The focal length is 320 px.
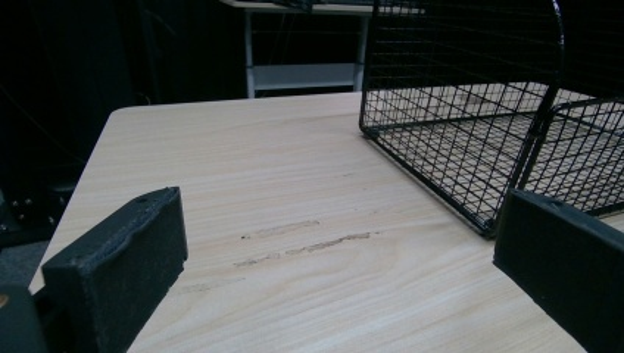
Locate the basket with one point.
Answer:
(458, 111)

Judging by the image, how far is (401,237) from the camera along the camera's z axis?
0.236 m

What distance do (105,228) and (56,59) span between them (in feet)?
5.482

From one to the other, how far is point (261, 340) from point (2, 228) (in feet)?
4.994

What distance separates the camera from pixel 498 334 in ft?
0.546

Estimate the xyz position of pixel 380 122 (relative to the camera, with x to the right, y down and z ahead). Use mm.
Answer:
(95, -75, 446)

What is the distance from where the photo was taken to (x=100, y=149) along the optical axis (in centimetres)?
36.5

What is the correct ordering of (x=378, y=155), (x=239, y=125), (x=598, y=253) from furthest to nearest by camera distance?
(x=239, y=125)
(x=378, y=155)
(x=598, y=253)

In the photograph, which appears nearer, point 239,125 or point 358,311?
point 358,311

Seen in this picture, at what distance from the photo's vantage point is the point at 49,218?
1.241 metres

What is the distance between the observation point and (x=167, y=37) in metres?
1.796

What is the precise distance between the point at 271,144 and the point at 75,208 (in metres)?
0.202

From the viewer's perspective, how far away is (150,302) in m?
0.071

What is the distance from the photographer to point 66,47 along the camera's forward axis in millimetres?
1304

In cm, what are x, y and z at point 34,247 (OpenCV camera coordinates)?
(-104.0, 26.6, 118.7)

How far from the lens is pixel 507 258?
87mm

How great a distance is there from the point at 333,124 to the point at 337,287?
0.963 feet

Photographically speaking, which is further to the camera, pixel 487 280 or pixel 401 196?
pixel 401 196
